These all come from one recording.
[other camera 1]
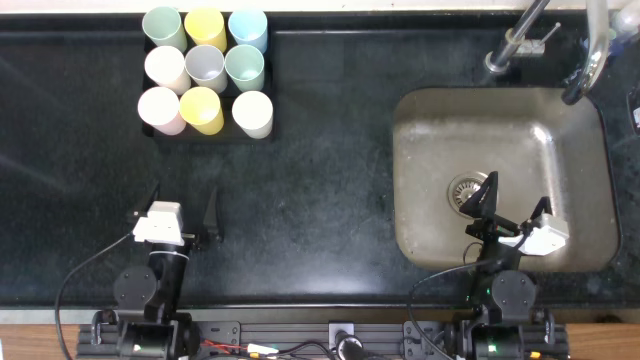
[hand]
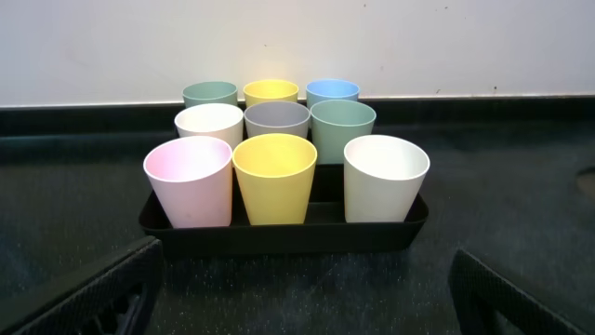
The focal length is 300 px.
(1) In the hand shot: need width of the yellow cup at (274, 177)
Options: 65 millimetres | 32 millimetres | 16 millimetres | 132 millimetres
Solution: 65 millimetres
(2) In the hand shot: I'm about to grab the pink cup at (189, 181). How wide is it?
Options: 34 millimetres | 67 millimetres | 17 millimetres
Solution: 67 millimetres
